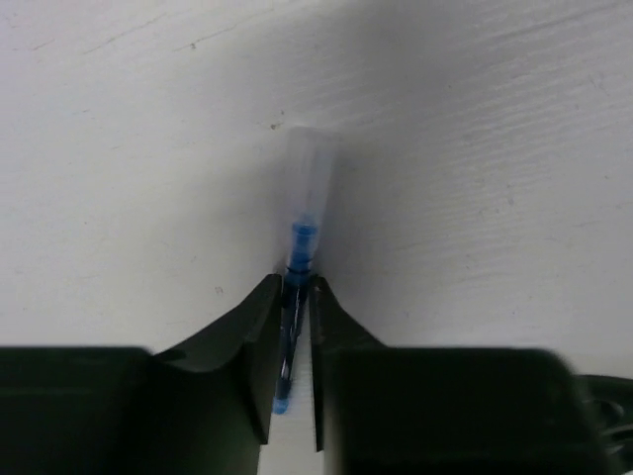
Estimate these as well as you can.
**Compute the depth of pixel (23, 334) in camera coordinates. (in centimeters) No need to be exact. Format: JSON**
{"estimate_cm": 21}

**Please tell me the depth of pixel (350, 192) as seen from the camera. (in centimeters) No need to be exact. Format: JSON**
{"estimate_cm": 13}

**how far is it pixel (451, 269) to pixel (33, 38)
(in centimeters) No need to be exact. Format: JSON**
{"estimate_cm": 15}

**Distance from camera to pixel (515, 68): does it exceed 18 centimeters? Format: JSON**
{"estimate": false}

